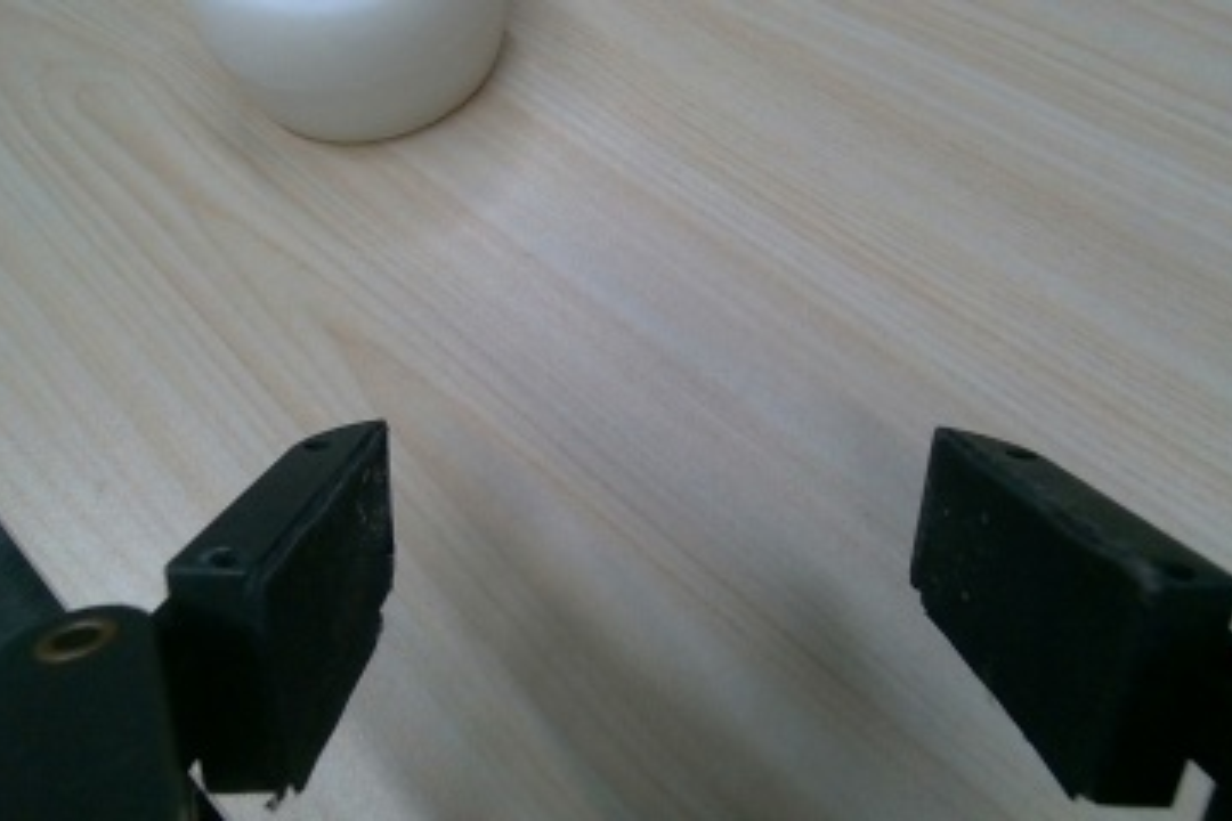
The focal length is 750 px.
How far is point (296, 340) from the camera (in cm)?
14.9
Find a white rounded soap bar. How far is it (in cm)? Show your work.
Location: (357, 70)
Endpoints: (227, 70), (487, 70)
Span in pixels = 487 − 227 = 260 px
Actual span ≈ 5.4 cm
Distance from the camera = focal length × actual span ÷ span in pixels = 750 × 5.4 ÷ 260 = 15.6 cm
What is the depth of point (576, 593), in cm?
12.6
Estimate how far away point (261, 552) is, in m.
0.066
